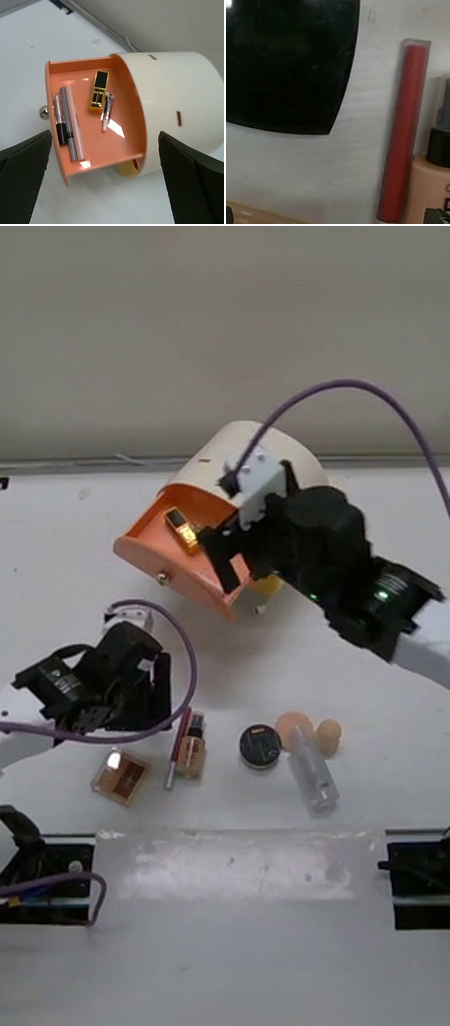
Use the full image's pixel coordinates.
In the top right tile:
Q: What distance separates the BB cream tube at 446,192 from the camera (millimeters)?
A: That's 202 millimeters.
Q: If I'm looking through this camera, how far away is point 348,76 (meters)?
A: 0.198 meters from the camera.
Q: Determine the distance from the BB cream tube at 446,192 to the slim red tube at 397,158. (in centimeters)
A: Straight line: 3.0 centimeters.
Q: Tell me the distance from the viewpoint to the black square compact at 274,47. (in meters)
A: Estimated at 0.189 meters.
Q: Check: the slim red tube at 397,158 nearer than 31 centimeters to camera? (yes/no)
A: yes
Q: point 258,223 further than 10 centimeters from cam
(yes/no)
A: yes
